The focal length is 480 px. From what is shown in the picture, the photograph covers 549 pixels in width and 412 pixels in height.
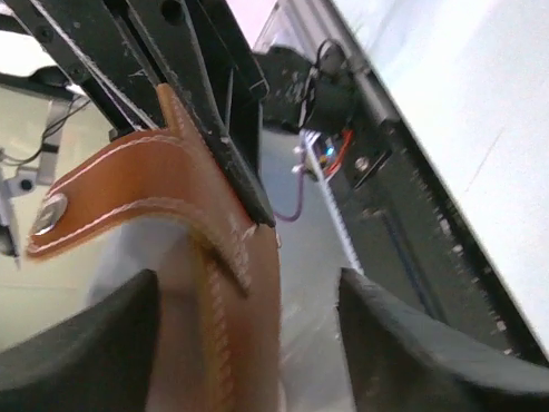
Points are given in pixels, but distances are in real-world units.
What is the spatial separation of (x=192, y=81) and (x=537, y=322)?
0.330 metres

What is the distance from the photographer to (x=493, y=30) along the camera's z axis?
1.434 feet

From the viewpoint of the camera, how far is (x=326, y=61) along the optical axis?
24.95 inches

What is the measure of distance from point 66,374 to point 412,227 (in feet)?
1.466

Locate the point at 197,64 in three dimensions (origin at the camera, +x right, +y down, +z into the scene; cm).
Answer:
(-2.7, -4.9, 16.7)

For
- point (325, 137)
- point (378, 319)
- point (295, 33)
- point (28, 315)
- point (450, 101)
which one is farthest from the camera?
point (28, 315)

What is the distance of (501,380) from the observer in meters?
0.062

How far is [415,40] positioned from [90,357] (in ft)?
1.692

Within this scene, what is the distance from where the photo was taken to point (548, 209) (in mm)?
373

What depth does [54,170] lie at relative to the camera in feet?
2.939

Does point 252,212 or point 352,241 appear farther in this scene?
point 352,241

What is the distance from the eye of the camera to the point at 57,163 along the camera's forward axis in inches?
35.43

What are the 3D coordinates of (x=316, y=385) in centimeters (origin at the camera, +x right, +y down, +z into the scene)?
(5.1, 21.9, 58.0)

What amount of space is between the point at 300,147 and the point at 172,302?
1.843 ft

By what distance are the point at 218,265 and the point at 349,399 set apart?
454mm

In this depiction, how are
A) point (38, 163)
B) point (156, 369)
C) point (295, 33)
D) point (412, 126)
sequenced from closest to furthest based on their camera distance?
point (156, 369) → point (412, 126) → point (295, 33) → point (38, 163)

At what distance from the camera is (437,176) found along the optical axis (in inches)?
18.59

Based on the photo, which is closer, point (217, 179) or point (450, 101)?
point (217, 179)

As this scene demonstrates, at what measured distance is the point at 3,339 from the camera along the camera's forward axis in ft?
5.495

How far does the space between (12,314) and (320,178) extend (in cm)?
144.7

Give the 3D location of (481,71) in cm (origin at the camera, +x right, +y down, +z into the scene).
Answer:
(18.5, -12.0, 44.2)

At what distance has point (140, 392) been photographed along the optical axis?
0.116 meters

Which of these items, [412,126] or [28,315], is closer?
[412,126]
